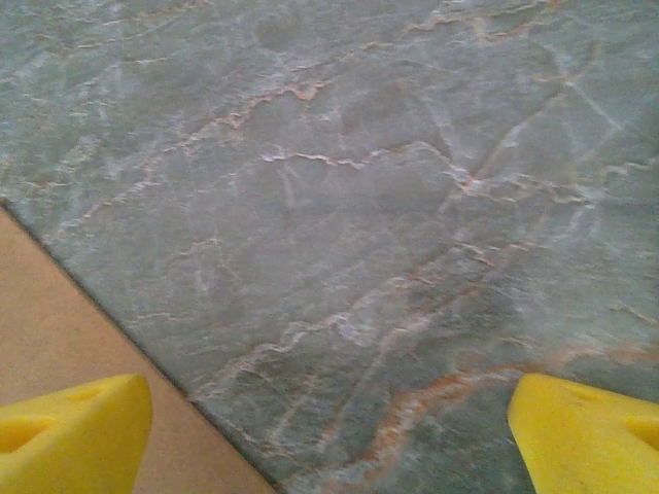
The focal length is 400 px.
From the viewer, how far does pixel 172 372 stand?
120mm

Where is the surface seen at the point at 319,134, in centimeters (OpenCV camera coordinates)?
(-0.4, -3.1, 11.5)

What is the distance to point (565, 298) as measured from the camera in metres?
0.093

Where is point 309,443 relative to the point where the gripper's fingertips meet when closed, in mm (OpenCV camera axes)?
(-7, 18, 13)

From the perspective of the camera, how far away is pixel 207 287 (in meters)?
0.120

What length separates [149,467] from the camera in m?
0.117

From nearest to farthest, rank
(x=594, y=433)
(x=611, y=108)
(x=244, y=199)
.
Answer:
1. (x=594, y=433)
2. (x=611, y=108)
3. (x=244, y=199)

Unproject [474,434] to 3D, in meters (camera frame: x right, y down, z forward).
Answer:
(0.034, 0.046, 0.096)

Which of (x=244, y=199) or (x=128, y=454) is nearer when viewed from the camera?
(x=128, y=454)

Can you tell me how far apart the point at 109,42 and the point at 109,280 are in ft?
0.276

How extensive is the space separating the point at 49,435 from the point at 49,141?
0.118 metres

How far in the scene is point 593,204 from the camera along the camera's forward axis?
0.093 meters

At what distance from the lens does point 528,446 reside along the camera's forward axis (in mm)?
89

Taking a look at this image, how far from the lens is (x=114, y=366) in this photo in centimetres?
12.5

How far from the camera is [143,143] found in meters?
0.132

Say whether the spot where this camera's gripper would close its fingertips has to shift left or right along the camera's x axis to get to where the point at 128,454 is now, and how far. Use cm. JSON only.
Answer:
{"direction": "left", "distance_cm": 4.3}

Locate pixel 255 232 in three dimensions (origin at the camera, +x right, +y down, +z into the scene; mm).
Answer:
(-23, -3, 117)

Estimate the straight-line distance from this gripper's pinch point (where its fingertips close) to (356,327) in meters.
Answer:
0.019

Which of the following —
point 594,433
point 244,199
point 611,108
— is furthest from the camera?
point 244,199

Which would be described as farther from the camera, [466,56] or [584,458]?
[466,56]

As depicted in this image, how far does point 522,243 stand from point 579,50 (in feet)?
0.162

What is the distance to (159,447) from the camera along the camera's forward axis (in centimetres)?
11.7

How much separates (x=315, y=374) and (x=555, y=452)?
57mm

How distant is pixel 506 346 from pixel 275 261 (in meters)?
0.064

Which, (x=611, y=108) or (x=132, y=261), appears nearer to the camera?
(x=611, y=108)

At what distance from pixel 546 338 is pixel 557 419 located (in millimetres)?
21

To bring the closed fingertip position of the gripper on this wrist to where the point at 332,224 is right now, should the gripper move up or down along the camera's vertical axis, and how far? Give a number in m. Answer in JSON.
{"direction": "up", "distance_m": 0.040}
